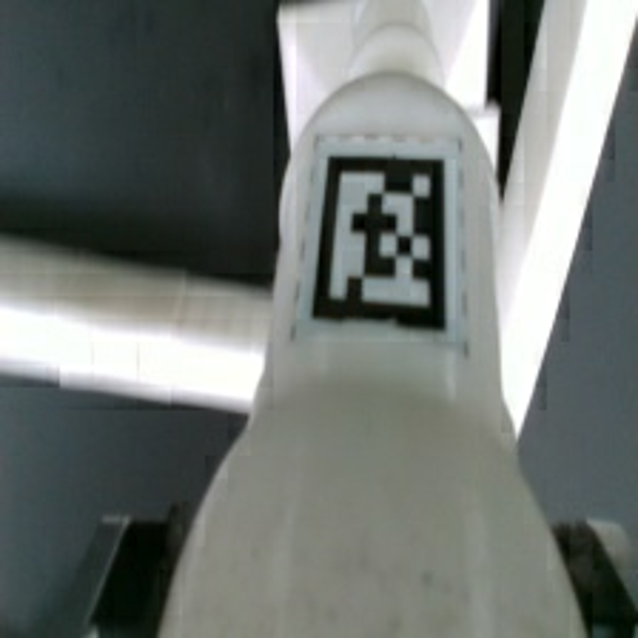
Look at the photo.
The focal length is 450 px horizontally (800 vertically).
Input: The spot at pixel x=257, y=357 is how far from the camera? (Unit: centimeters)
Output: 20.7
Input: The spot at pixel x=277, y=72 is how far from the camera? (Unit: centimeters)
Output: 19.8
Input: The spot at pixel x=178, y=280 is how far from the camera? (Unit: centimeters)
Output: 21.0
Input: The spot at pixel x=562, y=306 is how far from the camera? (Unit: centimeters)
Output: 24.2
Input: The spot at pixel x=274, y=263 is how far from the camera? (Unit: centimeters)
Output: 22.7
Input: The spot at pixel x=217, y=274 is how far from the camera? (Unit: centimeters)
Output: 22.7
